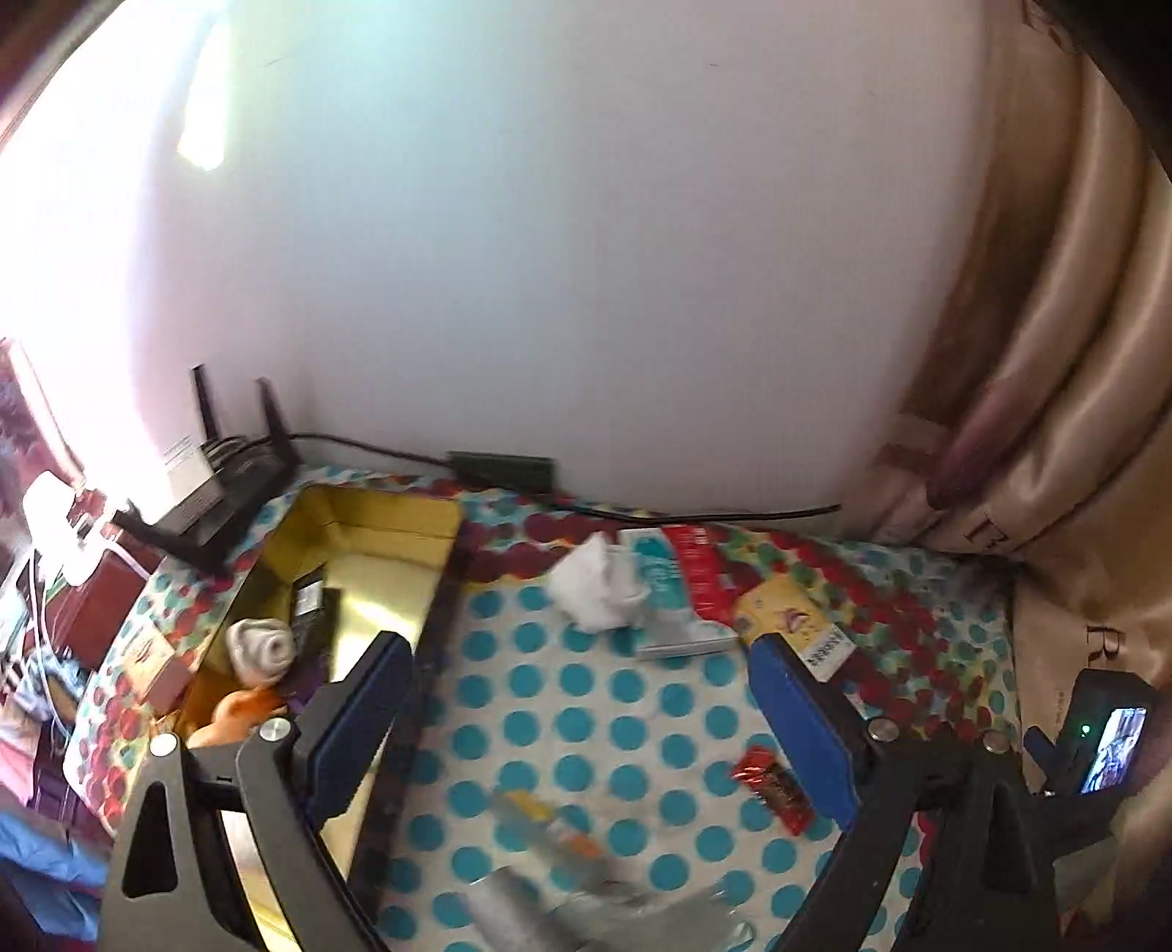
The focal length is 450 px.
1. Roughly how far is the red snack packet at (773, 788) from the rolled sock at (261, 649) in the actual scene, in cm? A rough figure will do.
35 cm
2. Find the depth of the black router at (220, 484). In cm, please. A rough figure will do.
36 cm
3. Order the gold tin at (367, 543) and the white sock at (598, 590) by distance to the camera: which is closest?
the white sock
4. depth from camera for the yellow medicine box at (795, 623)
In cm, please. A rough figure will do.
28 cm
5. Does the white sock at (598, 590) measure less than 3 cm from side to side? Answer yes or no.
no
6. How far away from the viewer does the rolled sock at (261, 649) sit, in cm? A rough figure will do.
23 cm
